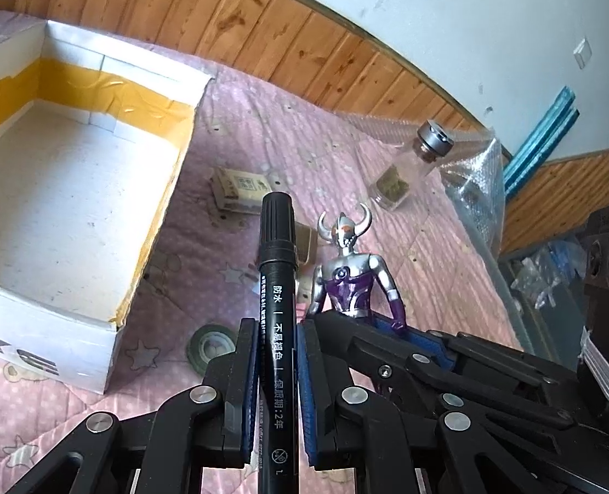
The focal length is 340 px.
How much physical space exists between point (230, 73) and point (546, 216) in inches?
64.33

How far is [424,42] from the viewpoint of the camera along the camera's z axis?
0.69 metres

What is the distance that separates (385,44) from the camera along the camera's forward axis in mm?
687

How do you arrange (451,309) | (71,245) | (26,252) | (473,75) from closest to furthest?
(26,252), (71,245), (451,309), (473,75)

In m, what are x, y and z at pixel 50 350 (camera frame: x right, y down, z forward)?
(-0.138, 0.058, 0.142)

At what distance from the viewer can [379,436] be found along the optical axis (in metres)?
0.07

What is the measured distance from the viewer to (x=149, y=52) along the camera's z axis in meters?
0.29

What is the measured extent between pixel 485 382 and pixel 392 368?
5.9cm

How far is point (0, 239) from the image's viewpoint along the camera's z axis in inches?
8.16

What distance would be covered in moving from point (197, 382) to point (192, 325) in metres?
0.05

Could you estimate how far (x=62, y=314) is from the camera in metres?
0.12

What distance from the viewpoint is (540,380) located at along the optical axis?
11.7 centimetres

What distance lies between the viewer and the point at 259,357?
0.356ft

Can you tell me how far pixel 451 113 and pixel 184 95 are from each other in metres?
0.81

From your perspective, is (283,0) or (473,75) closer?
(283,0)

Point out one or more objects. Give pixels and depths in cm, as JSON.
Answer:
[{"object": "white cardboard box", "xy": [21, 186], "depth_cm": 24.5}, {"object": "black marker pen", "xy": [275, 349], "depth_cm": 11.2}]

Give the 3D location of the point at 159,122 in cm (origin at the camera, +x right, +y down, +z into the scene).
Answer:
(-17.1, -15.0, 35.9)

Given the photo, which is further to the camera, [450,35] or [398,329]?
[450,35]
